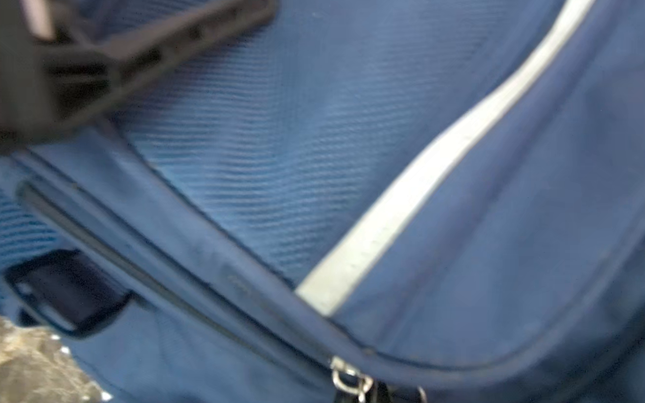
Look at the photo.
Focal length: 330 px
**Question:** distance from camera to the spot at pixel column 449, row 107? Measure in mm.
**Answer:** I'd say 82 mm.

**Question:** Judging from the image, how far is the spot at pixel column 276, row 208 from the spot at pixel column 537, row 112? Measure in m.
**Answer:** Just about 0.070 m.

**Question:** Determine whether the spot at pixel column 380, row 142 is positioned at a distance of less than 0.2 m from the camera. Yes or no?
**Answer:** yes

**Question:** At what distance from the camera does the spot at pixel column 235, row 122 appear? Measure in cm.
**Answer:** It's about 8.6 cm away.

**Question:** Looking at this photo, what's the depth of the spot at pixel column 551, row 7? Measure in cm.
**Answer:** 8.5 cm, roughly.

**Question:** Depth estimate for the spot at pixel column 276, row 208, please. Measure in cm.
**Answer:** Roughly 8.1 cm from the viewpoint.

